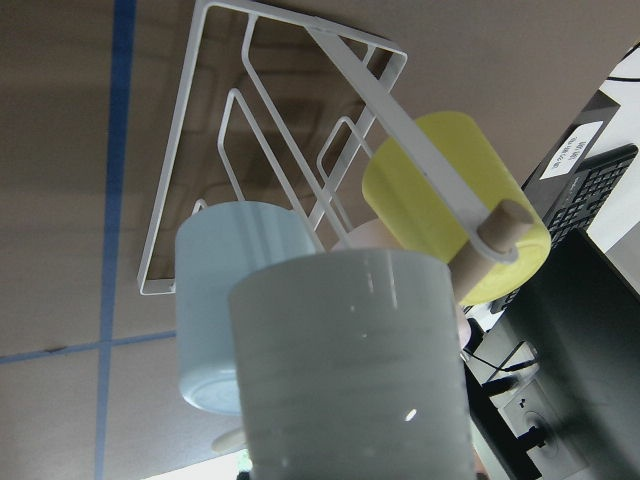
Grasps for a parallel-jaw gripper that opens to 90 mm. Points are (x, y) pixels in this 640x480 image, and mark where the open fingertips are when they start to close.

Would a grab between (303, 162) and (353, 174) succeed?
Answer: No

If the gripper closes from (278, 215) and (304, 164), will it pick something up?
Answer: No

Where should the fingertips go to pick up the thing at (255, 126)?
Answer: [[267, 197], [308, 192]]

